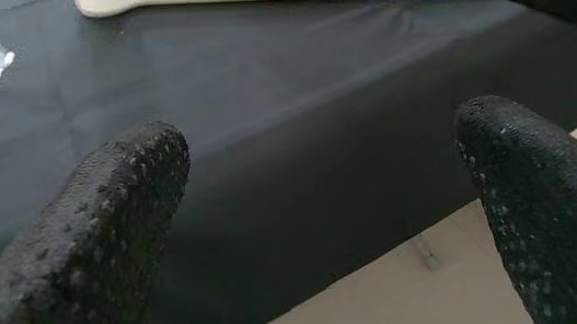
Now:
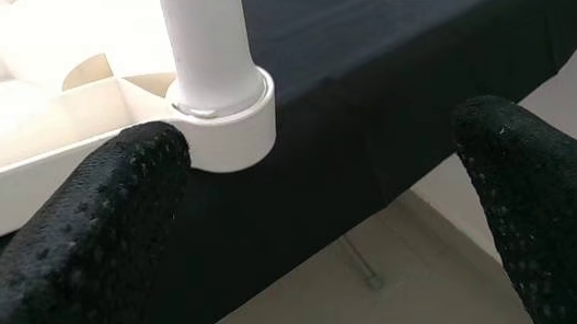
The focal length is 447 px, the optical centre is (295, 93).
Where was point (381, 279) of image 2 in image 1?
[437, 258]
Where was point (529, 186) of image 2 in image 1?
on the gripper
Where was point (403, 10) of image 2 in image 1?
out of view
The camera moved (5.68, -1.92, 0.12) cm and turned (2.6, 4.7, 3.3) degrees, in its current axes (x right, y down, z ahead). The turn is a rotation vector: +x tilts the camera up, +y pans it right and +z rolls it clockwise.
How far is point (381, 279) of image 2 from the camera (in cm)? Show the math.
Match in image 1: (437, 258)
Lens distortion: small
Corrected for the turn = (437, 258) rotated by (-2.6, -4.7, -3.3) degrees = (409, 270)
Disparity in x = 409 − 381 = 28 px
Pixels from centre = 409 − 295 = 114 px
Depth = (focal length × move right − pixels from centre × move ahead) ÷ disparity = (447 × 5.68 − 114 × 0.12) ÷ 28 = (2538.96 − 13.68) ÷ 28 = 2525.28 ÷ 28 = 90.2 cm
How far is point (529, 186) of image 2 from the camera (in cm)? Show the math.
Match in image 1: it moves with the camera, so can't triangulate
Estimated depth ≈ 7.5 cm
